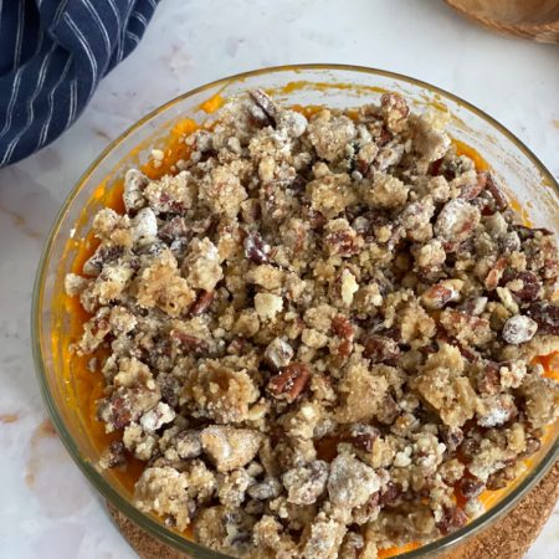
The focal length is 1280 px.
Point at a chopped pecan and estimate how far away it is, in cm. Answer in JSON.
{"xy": [456, 221], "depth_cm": 56.0}
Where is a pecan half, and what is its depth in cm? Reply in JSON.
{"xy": [290, 381], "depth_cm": 52.6}
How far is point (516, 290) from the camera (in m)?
0.547
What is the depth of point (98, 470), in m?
0.540
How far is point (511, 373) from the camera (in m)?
0.522
